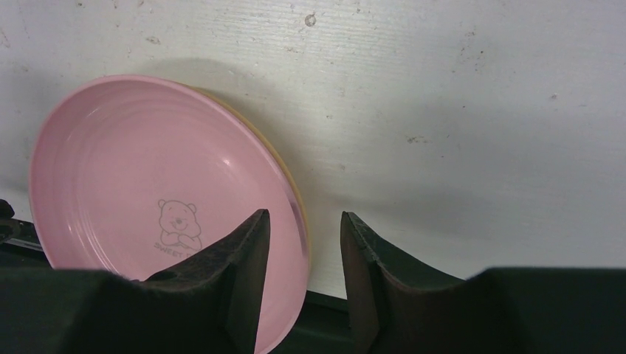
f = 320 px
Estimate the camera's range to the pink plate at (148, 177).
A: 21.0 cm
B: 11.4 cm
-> A
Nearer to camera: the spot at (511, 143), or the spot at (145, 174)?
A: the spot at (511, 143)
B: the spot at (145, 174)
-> A
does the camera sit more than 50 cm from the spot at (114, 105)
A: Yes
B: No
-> B
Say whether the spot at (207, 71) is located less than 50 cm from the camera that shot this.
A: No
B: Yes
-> B
